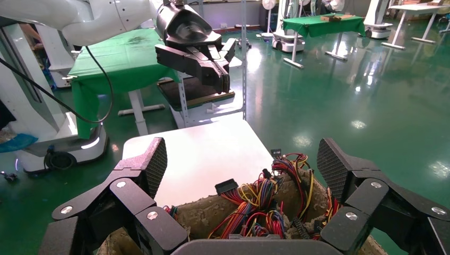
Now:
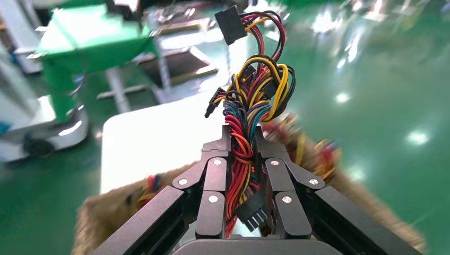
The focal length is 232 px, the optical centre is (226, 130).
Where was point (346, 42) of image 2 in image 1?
[364, 68]
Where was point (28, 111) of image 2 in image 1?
[54, 125]
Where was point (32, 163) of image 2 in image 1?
[52, 174]
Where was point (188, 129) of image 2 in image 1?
[202, 155]
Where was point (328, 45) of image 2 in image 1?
[345, 71]
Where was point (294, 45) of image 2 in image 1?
[310, 70]
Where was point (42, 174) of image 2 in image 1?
[60, 186]
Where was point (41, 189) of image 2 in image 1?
[58, 201]
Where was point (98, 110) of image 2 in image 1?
[117, 126]
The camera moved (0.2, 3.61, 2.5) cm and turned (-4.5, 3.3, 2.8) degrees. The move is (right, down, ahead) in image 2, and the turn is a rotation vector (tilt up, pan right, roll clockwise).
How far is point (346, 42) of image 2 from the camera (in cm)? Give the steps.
Match in image 1: (364, 68)
Lens distortion: small
With the camera's turn undone = (364, 68) rotated by (4.5, -3.3, -2.8) degrees = (346, 44)
Shift in y = 44 − 42 = 2 px, too small to triangulate
Estimated depth ≈ 349.7 cm
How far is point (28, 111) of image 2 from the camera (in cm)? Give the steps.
Match in image 1: (54, 125)
Lens distortion: small
With the camera's turn undone = (54, 125) rotated by (4.5, -3.3, -2.8) degrees = (31, 115)
Shift in y = 115 − 111 = 4 px, too small to triangulate
Estimated depth ≈ 167.2 cm
